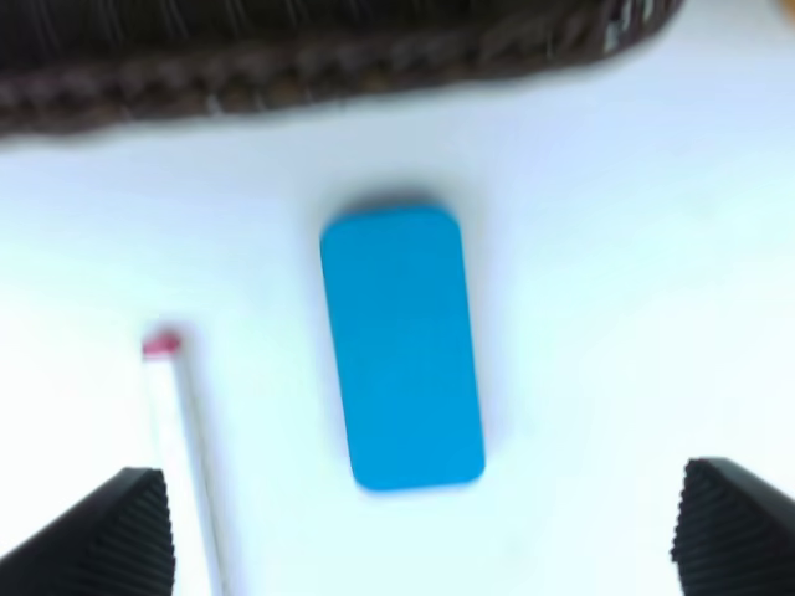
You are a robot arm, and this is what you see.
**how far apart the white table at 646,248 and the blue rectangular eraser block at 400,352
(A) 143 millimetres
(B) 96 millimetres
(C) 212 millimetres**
(B) 96 millimetres

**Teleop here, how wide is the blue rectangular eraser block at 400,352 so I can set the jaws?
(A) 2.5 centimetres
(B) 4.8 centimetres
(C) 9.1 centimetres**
(B) 4.8 centimetres

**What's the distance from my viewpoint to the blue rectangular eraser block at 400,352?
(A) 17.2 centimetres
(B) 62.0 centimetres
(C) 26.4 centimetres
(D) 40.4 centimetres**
(C) 26.4 centimetres

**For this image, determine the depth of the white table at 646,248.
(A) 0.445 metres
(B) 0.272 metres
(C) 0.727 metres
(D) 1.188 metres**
(B) 0.272 metres

